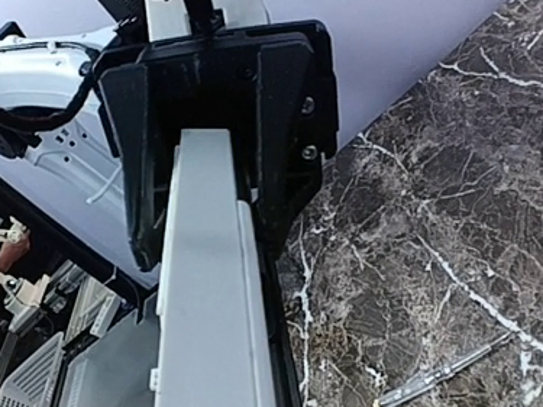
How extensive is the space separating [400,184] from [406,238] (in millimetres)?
88

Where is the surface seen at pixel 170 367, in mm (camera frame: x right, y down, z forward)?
(-18, 31, 88)

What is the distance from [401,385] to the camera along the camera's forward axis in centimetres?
39.8

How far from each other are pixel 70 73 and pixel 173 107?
199 mm

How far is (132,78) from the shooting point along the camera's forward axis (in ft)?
0.585

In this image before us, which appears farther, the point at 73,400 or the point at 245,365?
the point at 73,400

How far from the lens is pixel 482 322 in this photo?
0.383m

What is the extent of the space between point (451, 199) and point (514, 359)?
20.5cm

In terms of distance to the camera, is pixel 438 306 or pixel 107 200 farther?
pixel 107 200

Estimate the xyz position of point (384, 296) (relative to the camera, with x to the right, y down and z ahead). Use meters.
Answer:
(0.114, 0.093, 0.487)

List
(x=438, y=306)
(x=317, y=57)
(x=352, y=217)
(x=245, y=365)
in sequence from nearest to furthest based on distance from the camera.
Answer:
(x=245, y=365) → (x=317, y=57) → (x=438, y=306) → (x=352, y=217)

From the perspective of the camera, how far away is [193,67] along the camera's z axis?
187mm

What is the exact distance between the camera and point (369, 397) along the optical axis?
0.414 meters

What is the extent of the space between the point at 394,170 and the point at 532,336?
0.310 meters

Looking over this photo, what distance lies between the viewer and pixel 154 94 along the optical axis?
0.578 ft

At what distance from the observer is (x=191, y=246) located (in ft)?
0.391

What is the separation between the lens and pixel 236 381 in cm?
8.6

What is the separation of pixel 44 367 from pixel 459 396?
0.986 m

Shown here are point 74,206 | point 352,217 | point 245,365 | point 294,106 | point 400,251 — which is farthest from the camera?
point 74,206

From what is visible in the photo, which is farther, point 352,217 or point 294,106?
point 352,217

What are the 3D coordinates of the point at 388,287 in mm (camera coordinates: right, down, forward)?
(119, 84, 490)

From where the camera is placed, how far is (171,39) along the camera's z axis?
202mm

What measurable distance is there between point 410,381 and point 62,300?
112.4cm
